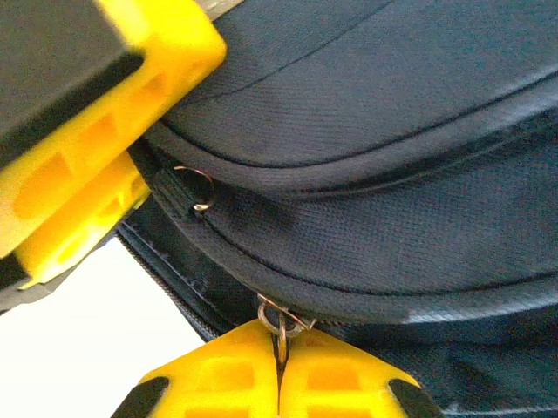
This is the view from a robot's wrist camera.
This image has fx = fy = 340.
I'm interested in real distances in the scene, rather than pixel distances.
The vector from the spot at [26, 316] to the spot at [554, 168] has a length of 234 millimetres.
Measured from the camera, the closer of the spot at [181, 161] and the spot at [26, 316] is the spot at [181, 161].
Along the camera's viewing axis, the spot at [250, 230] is 77 millimetres out.
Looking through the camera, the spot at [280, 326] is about 79 millimetres away.
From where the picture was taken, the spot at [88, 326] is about 179 millimetres away.
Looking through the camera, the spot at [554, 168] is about 65 millimetres away.
